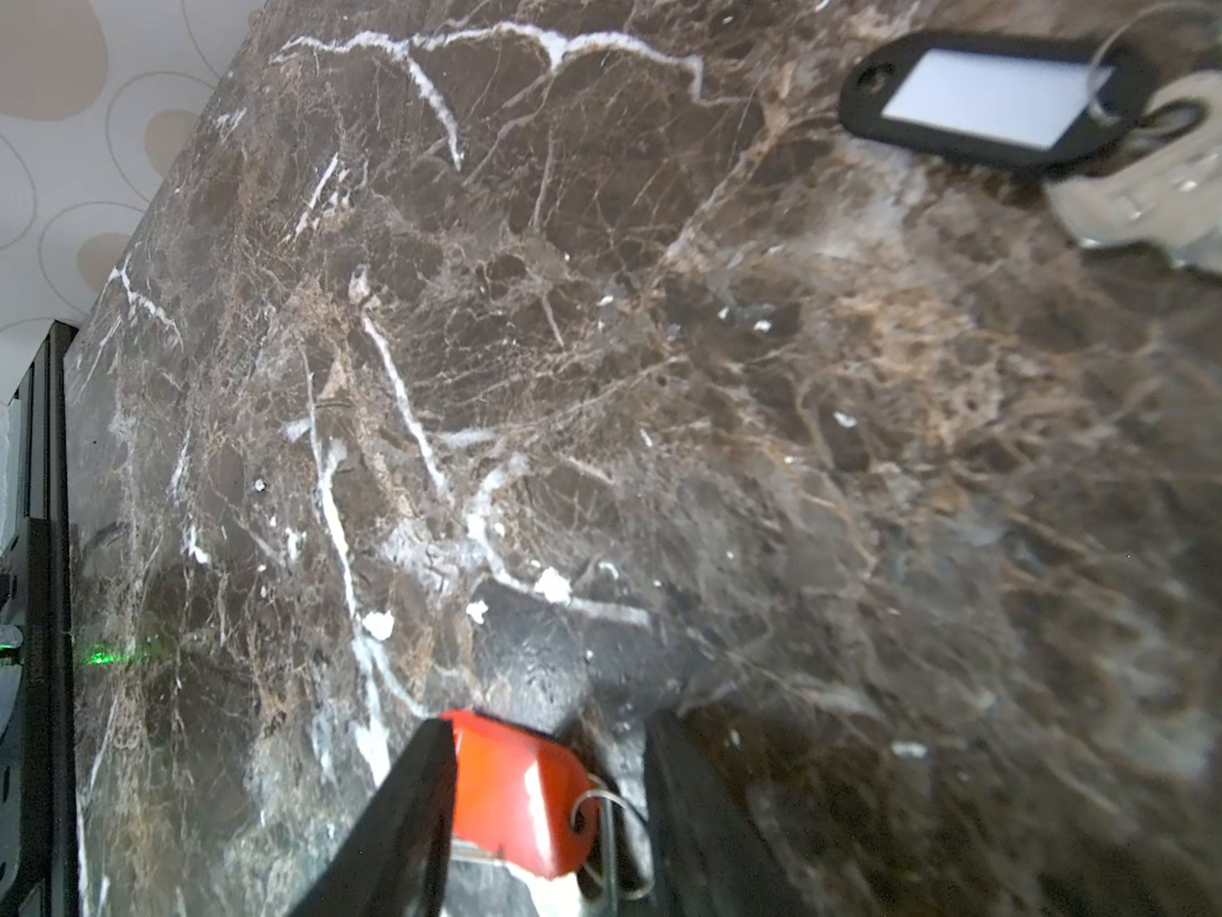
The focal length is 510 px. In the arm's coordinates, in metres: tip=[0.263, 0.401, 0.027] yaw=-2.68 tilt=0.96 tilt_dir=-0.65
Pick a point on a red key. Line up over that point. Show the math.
Red key: pixel (513, 793)
Where the gripper would land: (582, 735)
Gap right in the picture ≈ -0.011 m
Gap up in the picture ≈ -0.009 m
Picture right, in the arm's axes = (cos(yaw), sin(yaw)) = (cos(-2.68), sin(-2.68)) = (-0.895, -0.445)
Picture up, in the arm's axes = (-sin(yaw), cos(yaw)) = (0.445, -0.895)
Move = gap right · picture right + gap up · picture up = -0.011 · (-0.895, -0.445) + (-0.009) · (0.445, -0.895) = (0.006, 0.013) m
New position = tip + move = (0.263, 0.401) + (0.006, 0.013) = (0.269, 0.414) m
Length of the move = √(0.006² + 0.013²) = 0.014 m
Lined up before the move (within 0.02 m)? 0.014 < 0.02, so yes
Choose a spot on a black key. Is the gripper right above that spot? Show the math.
Black key: pixel (990, 96)
Where the gripper would land: (582, 735)
Gap right in the picture ≈ 0.091 m
Gap up in the picture ≈ 0.103 m
Picture right, in the arm's axes = (cos(yaw), sin(yaw)) = (cos(-2.68), sin(-2.68)) = (-0.895, -0.445)
Picture up, in the arm's axes = (-sin(yaw), cos(yaw)) = (0.445, -0.895)
Move = gap right · picture right + gap up · picture up = 0.091 · (-0.895, -0.445) + 0.103 · (0.445, -0.895) = (-0.036, -0.133) m
New position = tip + move = (0.263, 0.401) + (-0.036, -0.133) = (0.227, 0.268) m
Length of the move = √((-0.036)² + (-0.133)²) = 0.138 m
Lined up (within 0.02 m)? 0.138 ≥ 0.02, so no
